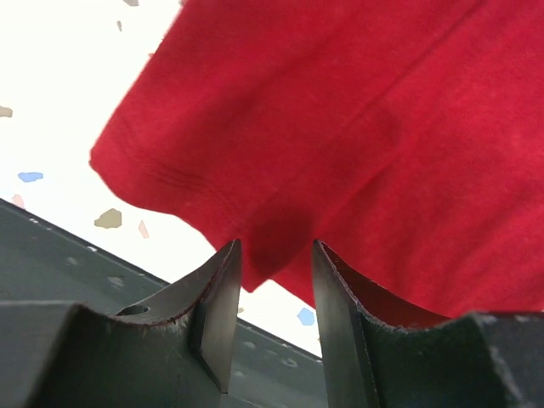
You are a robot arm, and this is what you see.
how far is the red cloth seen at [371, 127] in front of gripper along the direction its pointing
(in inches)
1.3 in
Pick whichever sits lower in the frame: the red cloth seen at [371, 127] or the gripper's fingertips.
the gripper's fingertips
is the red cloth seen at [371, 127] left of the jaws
no
